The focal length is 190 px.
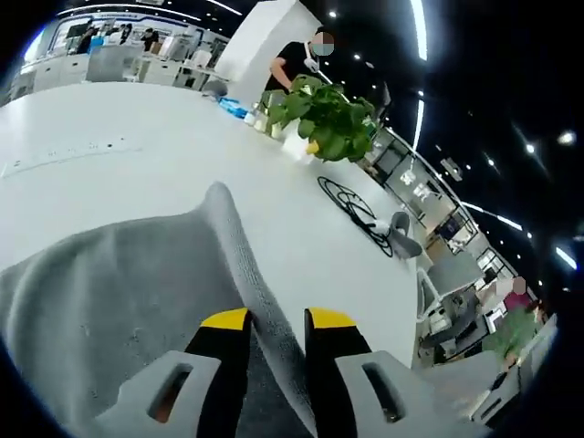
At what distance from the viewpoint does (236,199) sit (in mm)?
286

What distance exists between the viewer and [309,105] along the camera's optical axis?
1.519 feet

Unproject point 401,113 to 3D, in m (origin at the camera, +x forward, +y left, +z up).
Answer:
(3.884, -3.108, 2.878)

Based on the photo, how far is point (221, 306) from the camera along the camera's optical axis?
0.495 ft

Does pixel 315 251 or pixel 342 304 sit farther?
pixel 315 251

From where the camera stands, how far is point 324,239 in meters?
0.341

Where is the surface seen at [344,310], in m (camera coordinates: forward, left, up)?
(0.237, -0.082, -0.123)

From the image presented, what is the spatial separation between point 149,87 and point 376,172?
620.5 cm

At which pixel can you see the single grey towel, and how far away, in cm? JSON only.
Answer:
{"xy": [128, 292], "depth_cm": 10.8}

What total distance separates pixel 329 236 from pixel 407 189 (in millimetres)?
6041

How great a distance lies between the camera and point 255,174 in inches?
14.78

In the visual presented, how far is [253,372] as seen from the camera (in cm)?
11.7

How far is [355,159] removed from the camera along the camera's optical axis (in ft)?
1.718

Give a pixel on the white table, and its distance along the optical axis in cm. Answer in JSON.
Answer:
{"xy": [136, 155], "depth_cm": 22.1}

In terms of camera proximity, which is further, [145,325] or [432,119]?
[432,119]

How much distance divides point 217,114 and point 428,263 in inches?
67.71

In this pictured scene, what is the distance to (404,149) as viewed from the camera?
15.956 feet

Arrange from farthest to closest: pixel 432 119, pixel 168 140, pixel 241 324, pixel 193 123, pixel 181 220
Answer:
pixel 432 119
pixel 193 123
pixel 168 140
pixel 181 220
pixel 241 324

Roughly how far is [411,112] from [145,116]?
5.329m
